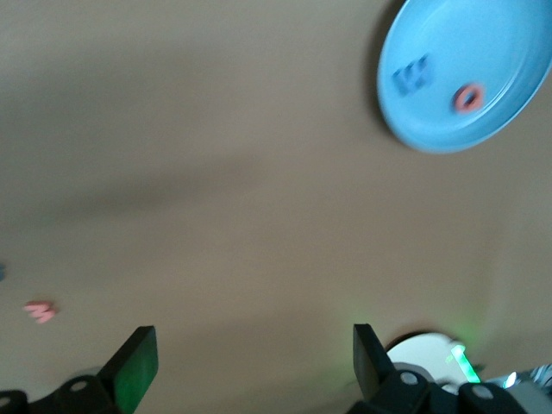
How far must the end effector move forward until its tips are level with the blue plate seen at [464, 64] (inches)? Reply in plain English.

Looking down the gripper's axis, the fingertips are behind the blue plate seen at [464, 64] by 8.8 inches.

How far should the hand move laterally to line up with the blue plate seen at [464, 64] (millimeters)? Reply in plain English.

The arm's lateral step to align the jaws with the blue plate seen at [464, 64] is 219 millimeters right.

